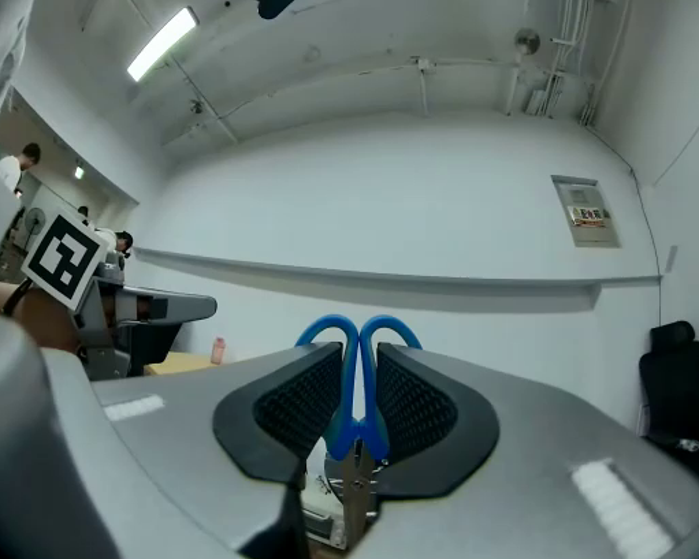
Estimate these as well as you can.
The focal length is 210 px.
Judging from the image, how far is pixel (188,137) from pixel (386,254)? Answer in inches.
Just about 125.0 inches.
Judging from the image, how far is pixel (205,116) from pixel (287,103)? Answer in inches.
Just about 48.9 inches.
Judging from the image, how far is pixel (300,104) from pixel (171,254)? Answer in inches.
Just about 82.0 inches.
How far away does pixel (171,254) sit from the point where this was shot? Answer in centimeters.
Around 186.7 centimeters.
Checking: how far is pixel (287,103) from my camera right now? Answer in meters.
The depth is 1.537 meters.
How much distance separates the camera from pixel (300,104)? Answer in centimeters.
154.8 centimeters from the camera.
